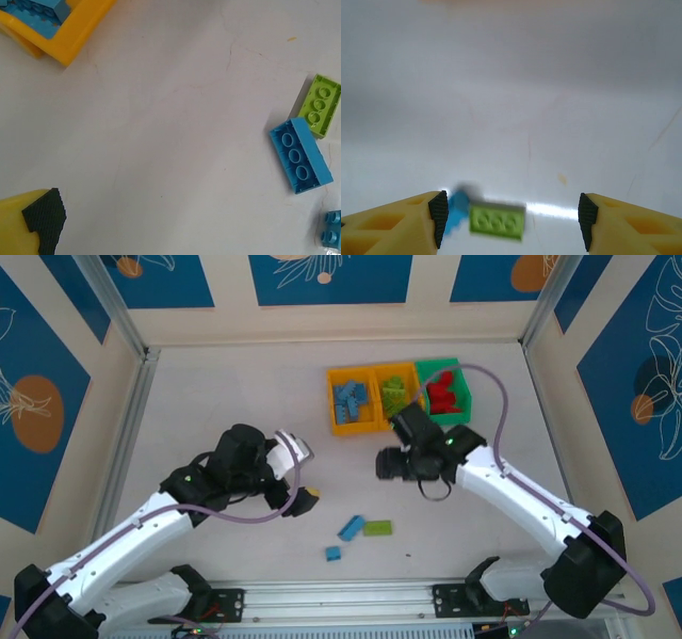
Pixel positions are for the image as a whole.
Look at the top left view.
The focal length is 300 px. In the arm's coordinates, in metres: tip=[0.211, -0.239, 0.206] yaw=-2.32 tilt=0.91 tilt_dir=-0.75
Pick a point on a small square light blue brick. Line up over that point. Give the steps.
Small square light blue brick: at (338, 235)
Where the gripper would land: (206, 226)
Gap right in the image ≈ 0.107 m
Gap up in the image ≈ -0.009 m
Image right, in the arm's axes = (cos(yaw), sin(yaw)) = (cos(-2.32), sin(-2.32)) = (-0.681, -0.732)
Image up, in the arm's axes = (-sin(yaw), cos(yaw)) = (0.732, -0.681)
Move = gap right × image right + gap up × image up = 0.107 × (-0.681, -0.732) + (-0.009) × (0.732, -0.681) = (-0.079, -0.072) m
Goal = tip + move = (0.211, -0.239) + (-0.079, -0.072) = (0.132, -0.311) m
Length of the move = √((-0.079)² + (-0.072)²) = 0.107 m
Already lined up (within 0.02 m)? 0.107 ≥ 0.02, so no
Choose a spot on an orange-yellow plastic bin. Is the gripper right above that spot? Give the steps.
Orange-yellow plastic bin: at (74, 28)
Where the gripper would land: (206, 226)
Gap right in the image ≈ -0.137 m
Gap up in the image ≈ 0.190 m
Image right, in the arm's axes = (cos(yaw), sin(yaw)) = (cos(-2.32), sin(-2.32)) = (-0.681, -0.732)
Image up, in the arm's axes = (-sin(yaw), cos(yaw)) = (0.732, -0.681)
Move = gap right × image right + gap up × image up = -0.137 × (-0.681, -0.732) + 0.190 × (0.732, -0.681) = (0.232, -0.029) m
Goal = tip + move = (0.211, -0.239) + (0.232, -0.029) = (0.443, -0.268) m
Length of the move = √(0.232² + (-0.029)²) = 0.234 m
Lined up (within 0.02 m)? 0.234 ≥ 0.02, so no
